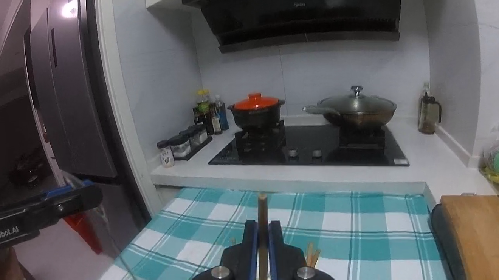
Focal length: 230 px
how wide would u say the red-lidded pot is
0.204 m.
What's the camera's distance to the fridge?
0.821 m.
